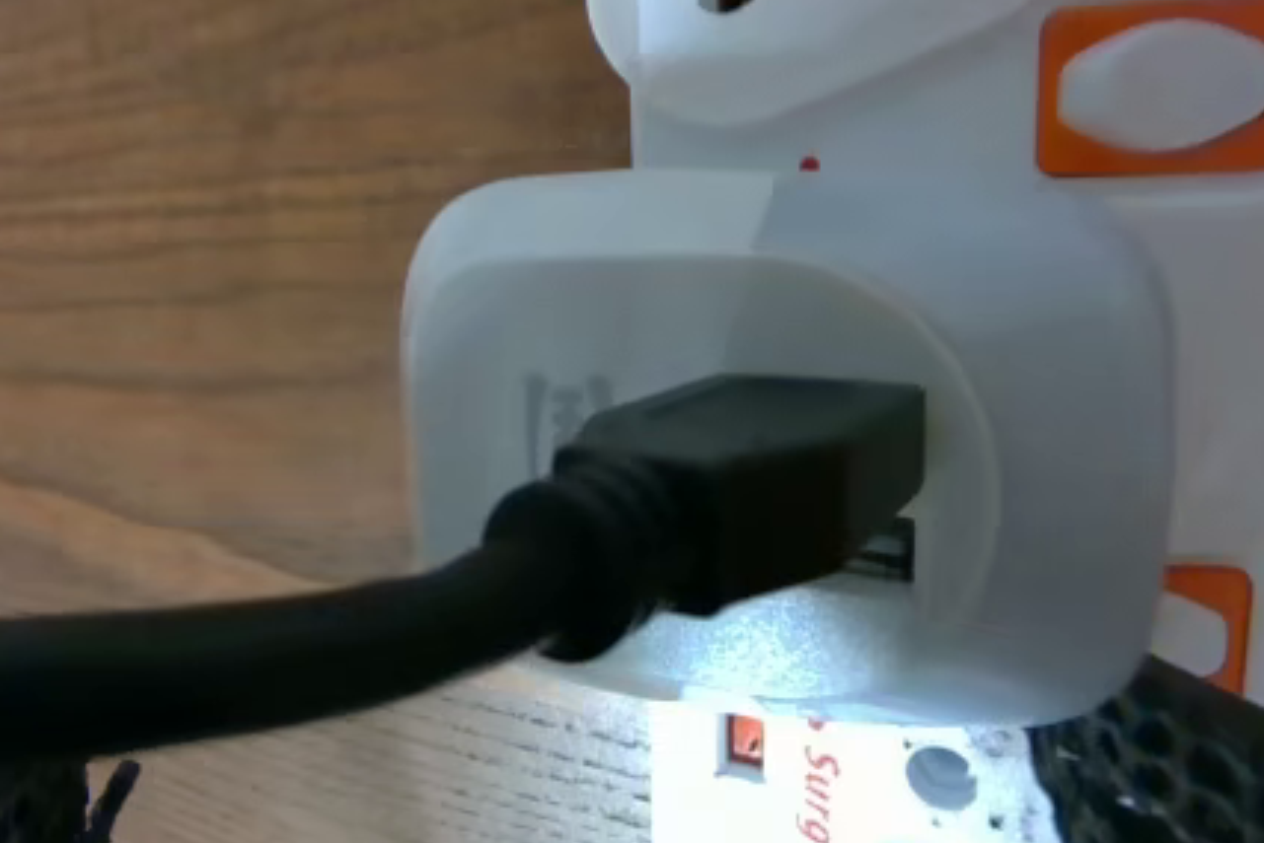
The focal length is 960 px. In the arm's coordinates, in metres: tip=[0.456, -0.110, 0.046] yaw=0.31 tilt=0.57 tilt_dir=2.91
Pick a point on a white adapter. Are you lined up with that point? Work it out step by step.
White adapter: pixel (617, 282)
Where the gripper would land: (713, 575)
Offset right in the image ~ 0.011 m (measured parallel to the ground, though from here the point appears left of the landing spot)
Offset up in the image ~ 0.046 m
Image right, in the arm's axes = (cos(yaw), sin(yaw)) = (cos(0.31), sin(0.31)) = (0.952, 0.305)
Image up, in the arm's axes = (-sin(yaw), cos(yaw)) = (-0.305, 0.952)
Move = offset right * image right + offset up * image up = 0.011 * (0.952, 0.305) + 0.046 * (-0.305, 0.952) = (-0.004, 0.047) m
New position = tip + move = (0.456, -0.110) + (-0.004, 0.047) = (0.452, -0.063) m
Distance to move = sqrt((-0.004)**2 + 0.047**2) = 0.047 m
Lined up (within 0.02 m)? 0.047 >= 0.02, so no
